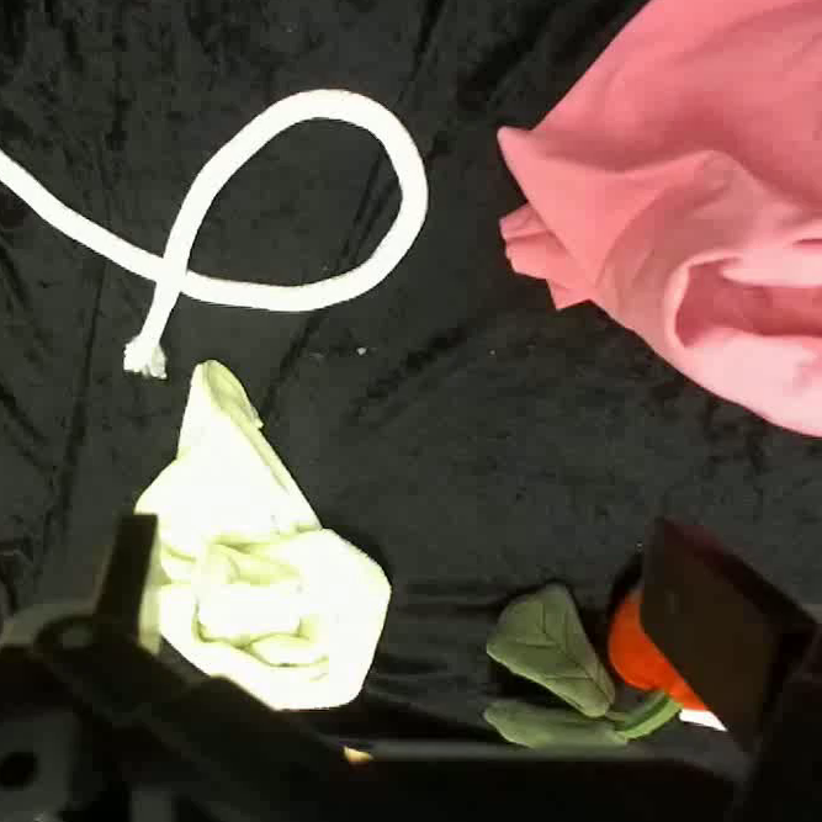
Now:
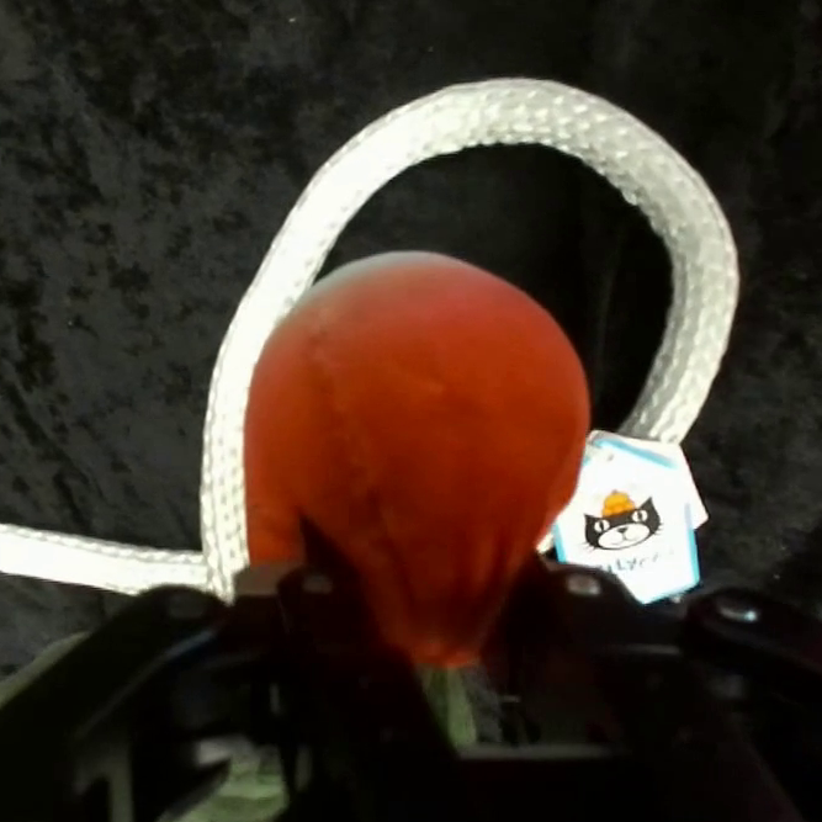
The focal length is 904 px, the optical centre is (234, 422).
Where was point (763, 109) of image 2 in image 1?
[461, 151]
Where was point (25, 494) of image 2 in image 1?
[87, 200]
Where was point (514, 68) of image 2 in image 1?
[373, 91]
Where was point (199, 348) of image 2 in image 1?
[195, 162]
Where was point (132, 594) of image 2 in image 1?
[121, 266]
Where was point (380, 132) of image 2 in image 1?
[304, 99]
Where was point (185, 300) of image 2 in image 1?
[196, 137]
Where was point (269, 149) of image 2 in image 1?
[259, 83]
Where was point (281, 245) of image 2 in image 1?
[242, 134]
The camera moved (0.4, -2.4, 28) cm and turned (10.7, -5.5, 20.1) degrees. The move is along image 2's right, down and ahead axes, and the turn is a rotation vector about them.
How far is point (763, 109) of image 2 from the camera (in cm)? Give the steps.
Match in image 1: (461, 151)
Lens distortion: small
Without the rotation = (461, 151) rotated by (-10.7, 5.5, -20.1) degrees = (465, 246)
Shift in x = 465 - 763 = -298 px
Pixels from centre = 465 - 234 = 231 px
Depth = (focal length · move right - pixels from centre · move ahead) / shift = (904 · 0.4 - 231 · 28) / (-298) = (361.6 - 6468) / (-298) = -6106.4 / (-298) = 20.5 cm
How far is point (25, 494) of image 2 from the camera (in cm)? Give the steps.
Match in image 1: (87, 200)
Lens distortion: small
Without the rotation = (87, 200) rotated by (-10.7, 5.5, -20.1) degrees = (140, 418)
Shift in x = 140 - 25 = 115 px
Pixels from centre = 140 - 234 = -94 px
Depth = (focal length · move right - pixels from centre · move ahead) / shift = (904 · 0.4 - (-94) · 28) / 115 = (361.6 - (-2632)) / 115 = 2993.6 / 115 = 26.0 cm
